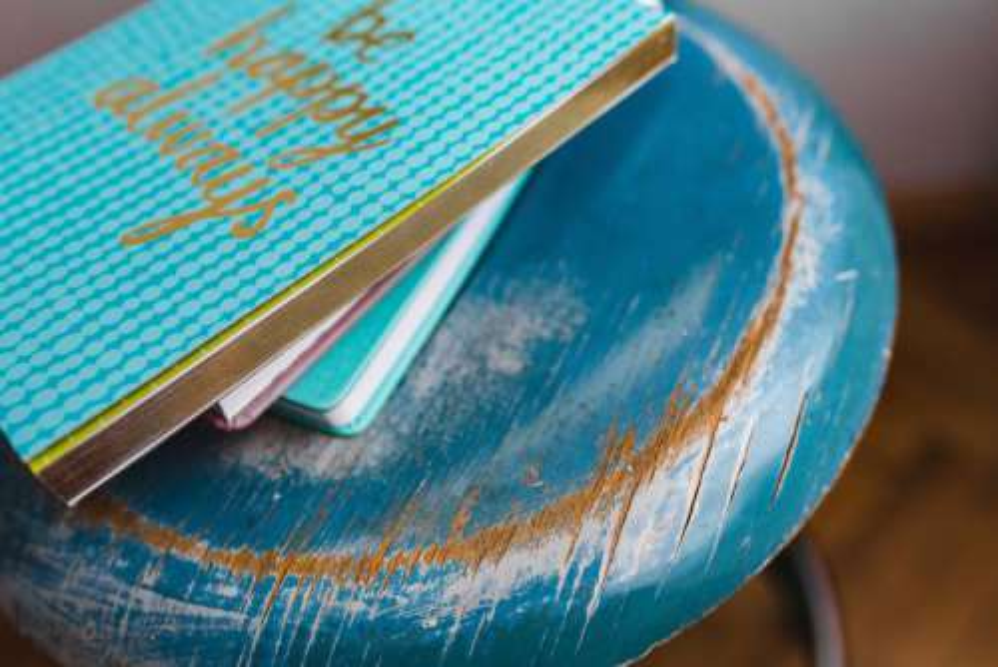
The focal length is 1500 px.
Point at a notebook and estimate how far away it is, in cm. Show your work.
Location: (368, 338)
Edge pixels: (232, 430), (523, 178)
Span in the image = sqrt((523 - 232)^2 + (430 - 178)^2) = 385 px
True span: about 10.5 cm
Distance = focal length * true span / span in the image = 1500 * 10.5 / 385 = 40.9 cm
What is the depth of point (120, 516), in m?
0.393
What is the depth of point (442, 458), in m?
0.397
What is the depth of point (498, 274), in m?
0.440
